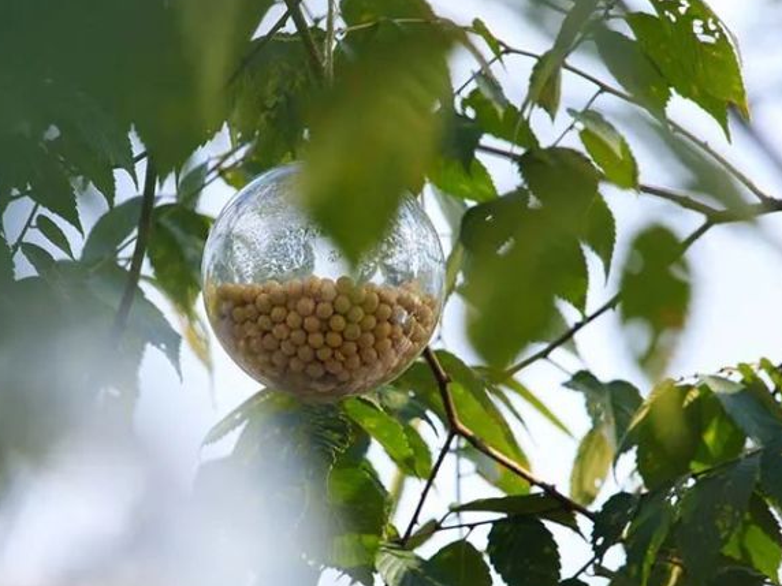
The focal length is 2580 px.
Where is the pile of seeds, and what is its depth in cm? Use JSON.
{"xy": [321, 332], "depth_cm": 108.5}
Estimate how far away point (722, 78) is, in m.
0.96
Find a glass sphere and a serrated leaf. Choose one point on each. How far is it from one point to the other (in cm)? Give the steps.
Glass sphere: at (319, 293), depth ≈ 109.0 cm
Serrated leaf: at (691, 48), depth ≈ 96.0 cm
Difference in the image plane ≈ 16.2 cm
Depth difference = 109.0 - 96.0 = 13.0 cm
Distance = sqrt(difference in the image plane^2 + depth difference^2) = sqrt(16.2^2 + 13.0^2) = 20.8 cm
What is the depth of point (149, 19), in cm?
56.3
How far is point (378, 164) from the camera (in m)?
0.52
